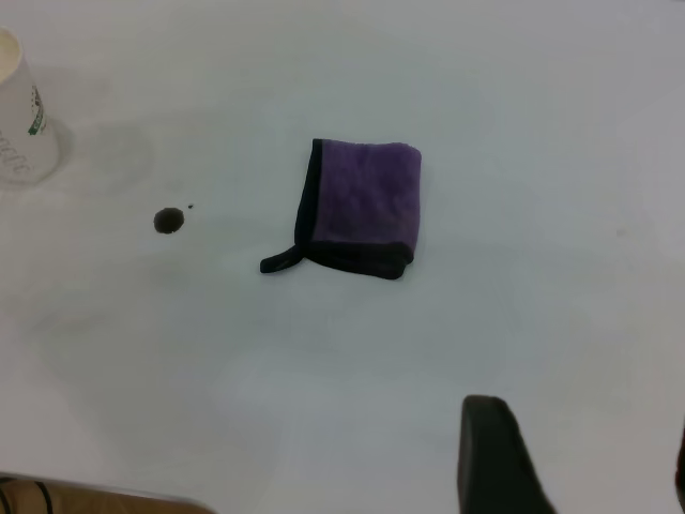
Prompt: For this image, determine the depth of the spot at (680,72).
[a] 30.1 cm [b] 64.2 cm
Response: [b] 64.2 cm

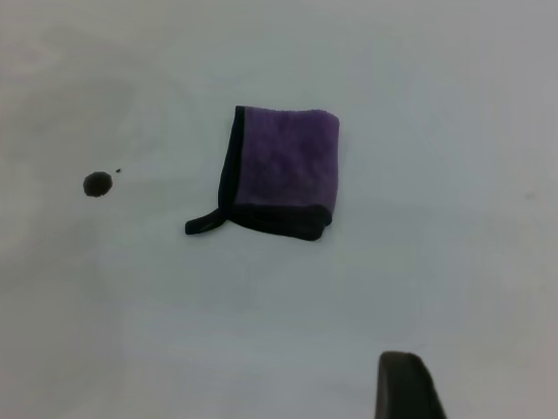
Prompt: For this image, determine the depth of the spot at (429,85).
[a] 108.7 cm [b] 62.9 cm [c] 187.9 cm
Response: [b] 62.9 cm

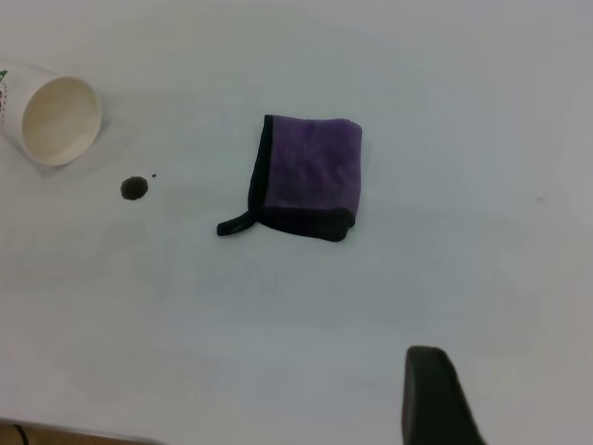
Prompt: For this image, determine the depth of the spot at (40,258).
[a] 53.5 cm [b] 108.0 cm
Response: [a] 53.5 cm

